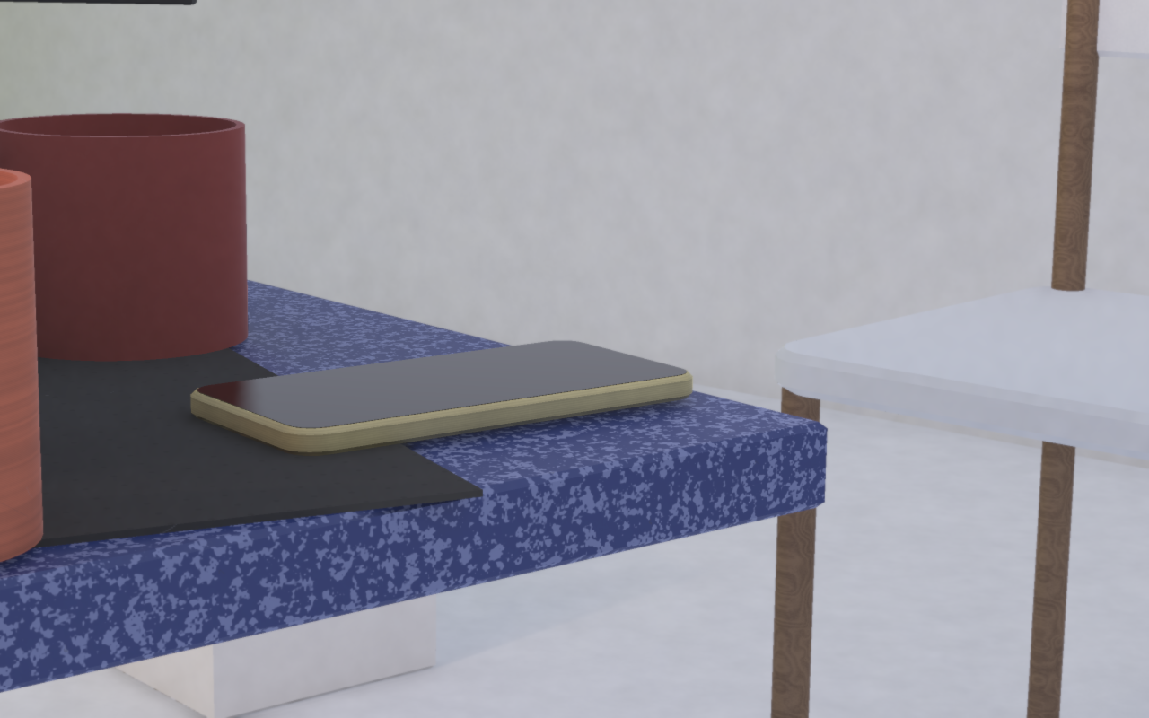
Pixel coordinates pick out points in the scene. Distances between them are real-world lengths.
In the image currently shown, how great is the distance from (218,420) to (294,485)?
0.07 meters

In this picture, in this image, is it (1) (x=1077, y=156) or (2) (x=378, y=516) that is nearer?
(2) (x=378, y=516)

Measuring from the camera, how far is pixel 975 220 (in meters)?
3.30

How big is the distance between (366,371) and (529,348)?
0.07 meters

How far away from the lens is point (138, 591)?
55.0 centimetres

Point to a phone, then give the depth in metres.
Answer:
[436,396], 0.684 metres

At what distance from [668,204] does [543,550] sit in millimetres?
3064

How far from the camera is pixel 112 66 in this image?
460.4cm

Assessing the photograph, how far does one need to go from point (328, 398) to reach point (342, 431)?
3.7cm

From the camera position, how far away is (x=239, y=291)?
0.80 metres

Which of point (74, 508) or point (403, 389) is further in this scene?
point (403, 389)

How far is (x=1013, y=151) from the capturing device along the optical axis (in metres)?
3.24

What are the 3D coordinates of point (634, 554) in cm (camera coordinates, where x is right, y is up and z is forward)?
(7.2, -23.7, 270.8)

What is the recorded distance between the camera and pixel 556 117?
381.5 cm

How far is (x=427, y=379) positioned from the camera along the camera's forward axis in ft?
2.33

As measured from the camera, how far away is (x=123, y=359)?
771 mm

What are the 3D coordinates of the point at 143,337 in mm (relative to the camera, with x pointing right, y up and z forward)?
(-149, 8, 771)

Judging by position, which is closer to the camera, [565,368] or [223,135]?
[565,368]
